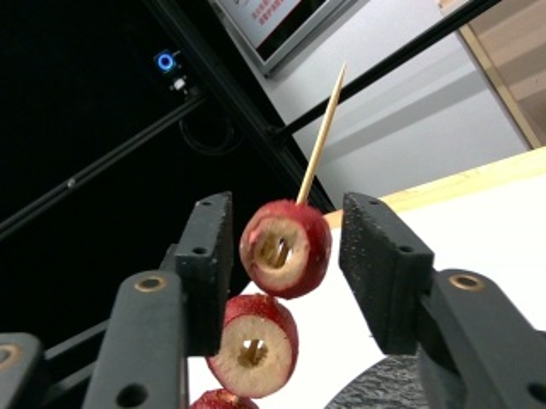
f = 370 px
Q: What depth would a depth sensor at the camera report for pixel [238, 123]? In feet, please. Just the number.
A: 5.1
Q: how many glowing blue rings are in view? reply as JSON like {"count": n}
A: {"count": 1}
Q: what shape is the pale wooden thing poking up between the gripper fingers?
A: long, thin and pointed
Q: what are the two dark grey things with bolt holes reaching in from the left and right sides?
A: They're the gripper's fingers.
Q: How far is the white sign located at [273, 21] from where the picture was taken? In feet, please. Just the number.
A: 5.2
